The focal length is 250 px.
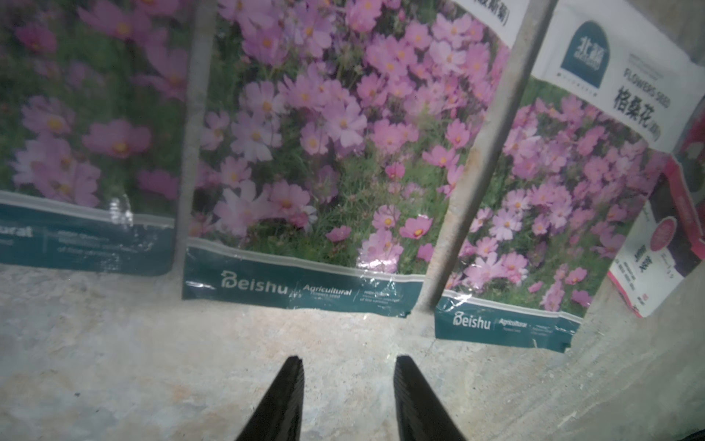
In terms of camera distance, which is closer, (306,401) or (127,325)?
(127,325)

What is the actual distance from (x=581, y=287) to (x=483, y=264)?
3.43 inches

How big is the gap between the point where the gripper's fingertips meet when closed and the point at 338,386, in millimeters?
70

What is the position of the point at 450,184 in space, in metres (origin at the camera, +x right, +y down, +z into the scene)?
(0.049, -0.017, 0.119)

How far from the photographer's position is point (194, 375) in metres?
0.126

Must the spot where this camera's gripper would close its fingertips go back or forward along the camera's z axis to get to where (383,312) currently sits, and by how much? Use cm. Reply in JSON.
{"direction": "forward", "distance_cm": 4.3}

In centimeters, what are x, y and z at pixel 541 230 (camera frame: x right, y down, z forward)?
(11.1, 0.4, 14.1)

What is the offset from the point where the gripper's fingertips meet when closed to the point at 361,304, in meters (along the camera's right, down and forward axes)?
(0.007, -0.009, 0.037)

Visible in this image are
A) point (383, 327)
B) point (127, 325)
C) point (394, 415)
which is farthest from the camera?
point (394, 415)

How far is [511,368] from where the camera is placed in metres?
0.179

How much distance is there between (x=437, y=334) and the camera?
0.150 metres

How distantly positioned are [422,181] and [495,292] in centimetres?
8.6

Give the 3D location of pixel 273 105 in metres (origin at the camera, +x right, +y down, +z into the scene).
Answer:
(-0.028, -0.041, 0.092)

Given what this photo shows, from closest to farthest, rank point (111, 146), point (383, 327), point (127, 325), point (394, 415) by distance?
1. point (111, 146)
2. point (127, 325)
3. point (383, 327)
4. point (394, 415)

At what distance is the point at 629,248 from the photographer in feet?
0.539

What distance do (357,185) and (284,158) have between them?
0.033 m

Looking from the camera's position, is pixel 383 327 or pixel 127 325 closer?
pixel 127 325

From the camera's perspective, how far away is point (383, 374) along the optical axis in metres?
0.156

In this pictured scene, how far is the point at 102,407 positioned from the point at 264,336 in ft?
0.267

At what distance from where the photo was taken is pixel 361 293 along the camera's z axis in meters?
0.129

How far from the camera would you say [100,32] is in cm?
7.5

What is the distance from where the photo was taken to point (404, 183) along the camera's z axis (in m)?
0.113

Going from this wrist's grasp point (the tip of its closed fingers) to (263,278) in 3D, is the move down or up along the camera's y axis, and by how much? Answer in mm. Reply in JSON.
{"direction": "up", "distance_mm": 27}

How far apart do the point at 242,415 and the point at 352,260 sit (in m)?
0.109

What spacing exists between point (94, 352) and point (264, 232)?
0.305 feet

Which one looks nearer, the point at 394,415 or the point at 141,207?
the point at 141,207

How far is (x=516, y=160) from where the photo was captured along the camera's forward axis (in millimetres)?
123
